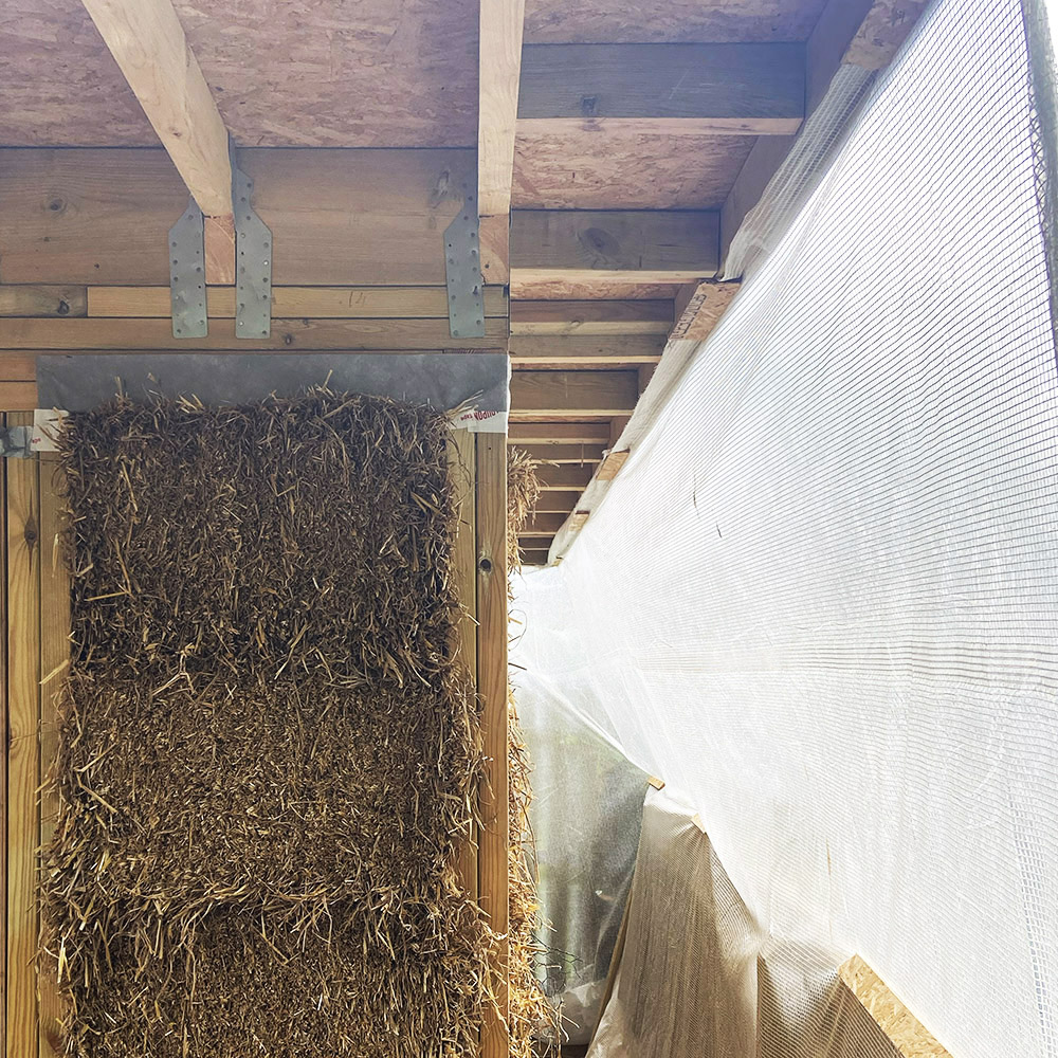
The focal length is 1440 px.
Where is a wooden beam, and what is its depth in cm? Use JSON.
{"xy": [284, 299], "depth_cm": 217.1}
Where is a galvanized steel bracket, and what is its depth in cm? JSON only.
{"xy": [251, 262], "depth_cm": 216.4}
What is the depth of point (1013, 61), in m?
1.50
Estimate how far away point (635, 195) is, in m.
2.34
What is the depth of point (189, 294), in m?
2.16
